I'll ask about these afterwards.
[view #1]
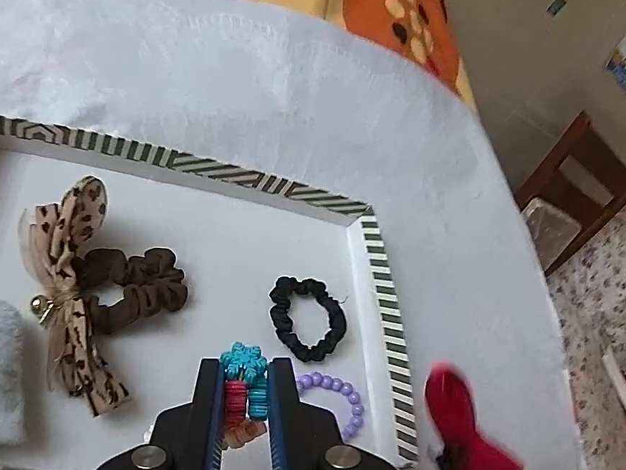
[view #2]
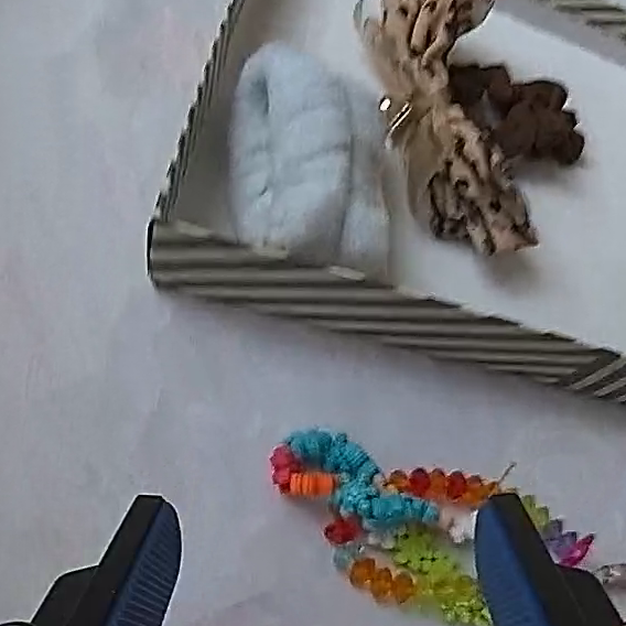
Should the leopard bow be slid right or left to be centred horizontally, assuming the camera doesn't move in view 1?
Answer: right
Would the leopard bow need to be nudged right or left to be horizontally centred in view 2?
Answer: left
